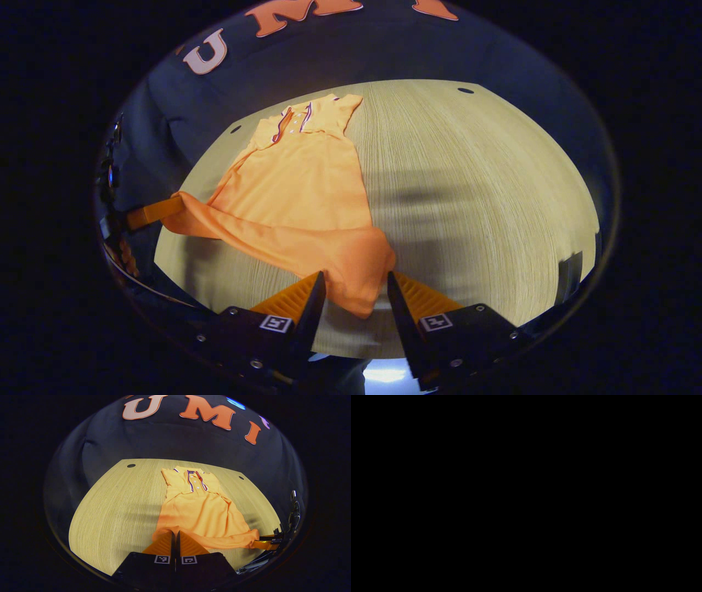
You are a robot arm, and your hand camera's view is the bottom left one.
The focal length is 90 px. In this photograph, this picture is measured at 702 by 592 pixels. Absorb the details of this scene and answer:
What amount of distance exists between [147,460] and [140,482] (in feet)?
1.021

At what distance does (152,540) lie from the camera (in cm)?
18.9

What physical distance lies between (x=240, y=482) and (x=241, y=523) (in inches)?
16.57

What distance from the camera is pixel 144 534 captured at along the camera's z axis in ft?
0.653

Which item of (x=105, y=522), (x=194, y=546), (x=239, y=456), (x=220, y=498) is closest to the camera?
(x=194, y=546)

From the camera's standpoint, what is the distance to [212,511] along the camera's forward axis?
277 mm

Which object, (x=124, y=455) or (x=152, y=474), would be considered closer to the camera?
(x=152, y=474)

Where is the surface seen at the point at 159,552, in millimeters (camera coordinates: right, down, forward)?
(-19, 76, 80)

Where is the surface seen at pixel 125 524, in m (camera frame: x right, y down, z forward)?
(-0.143, 0.094, 0.209)

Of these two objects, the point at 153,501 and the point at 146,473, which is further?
the point at 146,473

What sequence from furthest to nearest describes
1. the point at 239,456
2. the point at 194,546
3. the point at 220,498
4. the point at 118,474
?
the point at 239,456 → the point at 118,474 → the point at 220,498 → the point at 194,546

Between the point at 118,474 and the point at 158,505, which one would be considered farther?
the point at 118,474

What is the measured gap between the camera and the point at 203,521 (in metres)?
0.245

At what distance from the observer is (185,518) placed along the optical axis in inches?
9.91

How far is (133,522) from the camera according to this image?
8.71 inches

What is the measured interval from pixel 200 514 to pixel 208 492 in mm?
136

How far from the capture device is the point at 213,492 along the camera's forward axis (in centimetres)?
35.1

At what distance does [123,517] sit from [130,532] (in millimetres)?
59

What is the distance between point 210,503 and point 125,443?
704 mm

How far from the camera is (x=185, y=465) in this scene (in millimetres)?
560

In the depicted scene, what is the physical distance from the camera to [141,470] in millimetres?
445

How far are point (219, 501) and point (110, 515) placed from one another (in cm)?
39.2

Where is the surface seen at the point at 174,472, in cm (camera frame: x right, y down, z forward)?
(-0.7, -13.1, 43.1)
